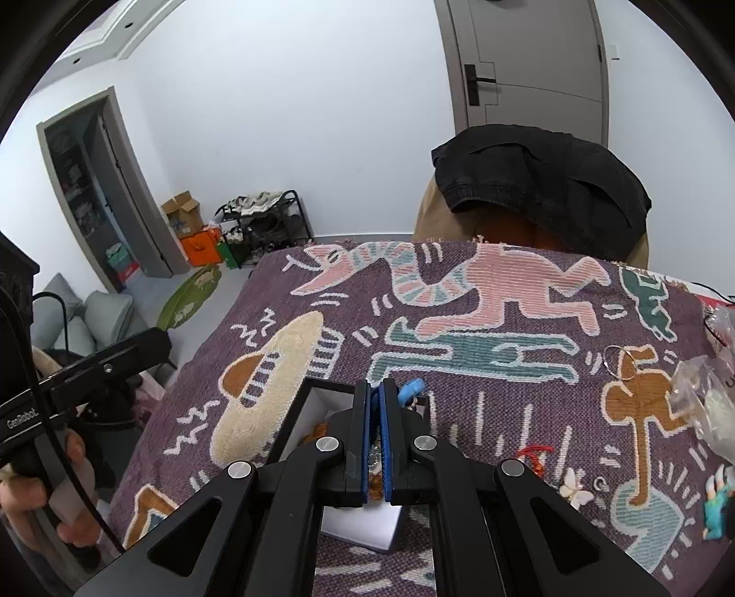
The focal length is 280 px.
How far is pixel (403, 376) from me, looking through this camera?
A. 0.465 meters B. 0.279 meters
B
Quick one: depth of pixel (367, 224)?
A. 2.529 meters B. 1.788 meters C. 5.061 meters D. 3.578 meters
B
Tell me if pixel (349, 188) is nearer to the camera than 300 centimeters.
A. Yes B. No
A
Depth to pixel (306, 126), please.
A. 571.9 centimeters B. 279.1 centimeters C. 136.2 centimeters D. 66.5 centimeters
C
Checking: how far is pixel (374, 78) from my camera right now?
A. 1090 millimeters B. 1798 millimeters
A
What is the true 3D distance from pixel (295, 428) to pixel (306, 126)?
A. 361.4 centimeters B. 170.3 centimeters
B
